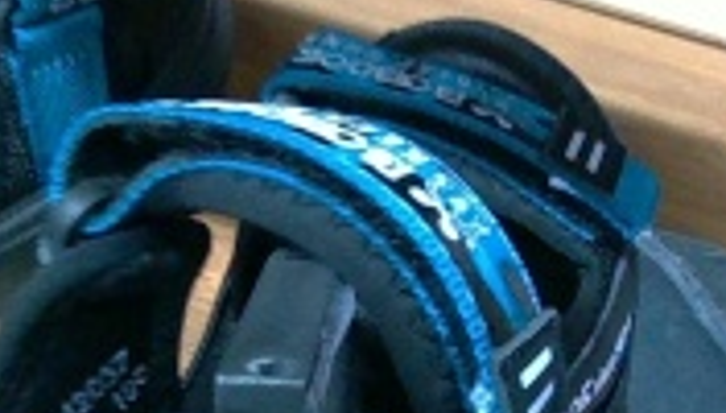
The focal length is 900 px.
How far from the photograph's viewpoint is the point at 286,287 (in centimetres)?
8.5

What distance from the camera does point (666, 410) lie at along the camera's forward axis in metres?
0.09

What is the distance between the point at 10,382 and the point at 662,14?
256mm

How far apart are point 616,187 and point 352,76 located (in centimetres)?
4.5

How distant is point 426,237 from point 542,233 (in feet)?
0.14

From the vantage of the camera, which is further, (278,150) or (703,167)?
(703,167)

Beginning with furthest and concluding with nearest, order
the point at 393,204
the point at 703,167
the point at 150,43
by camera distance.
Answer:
the point at 703,167
the point at 150,43
the point at 393,204

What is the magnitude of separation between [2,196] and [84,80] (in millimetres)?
28

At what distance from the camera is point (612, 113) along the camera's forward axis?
259 mm

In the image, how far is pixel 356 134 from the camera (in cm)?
9.5

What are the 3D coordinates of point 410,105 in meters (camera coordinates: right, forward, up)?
(0.008, 0.142, 0.016)

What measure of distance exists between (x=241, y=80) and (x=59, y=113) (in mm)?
97

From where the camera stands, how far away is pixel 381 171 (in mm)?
91

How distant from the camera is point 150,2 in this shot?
201 mm

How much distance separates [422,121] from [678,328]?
2.64 inches

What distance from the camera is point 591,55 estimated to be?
0.916 feet

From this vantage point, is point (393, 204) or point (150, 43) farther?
point (150, 43)

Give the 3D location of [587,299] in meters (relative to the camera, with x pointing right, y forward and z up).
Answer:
(0.031, 0.120, -0.013)

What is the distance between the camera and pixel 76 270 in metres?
0.10

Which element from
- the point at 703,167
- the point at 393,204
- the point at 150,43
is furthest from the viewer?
the point at 703,167

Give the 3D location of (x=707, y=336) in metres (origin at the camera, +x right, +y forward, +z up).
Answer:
(0.030, 0.077, -0.011)

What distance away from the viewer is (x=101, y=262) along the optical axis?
0.10 meters

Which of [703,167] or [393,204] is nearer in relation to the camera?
[393,204]
